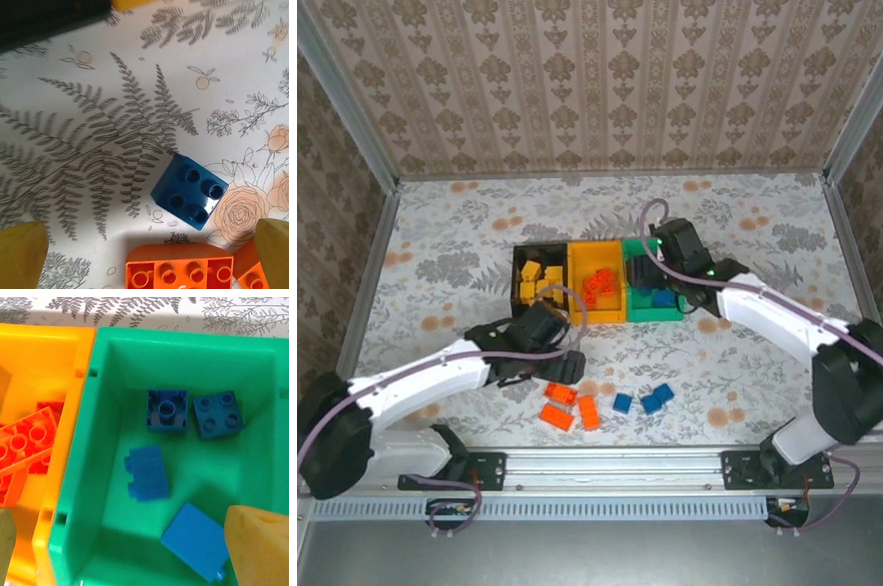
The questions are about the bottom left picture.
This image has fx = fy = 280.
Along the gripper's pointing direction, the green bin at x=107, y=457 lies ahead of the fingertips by 0.110 meters.
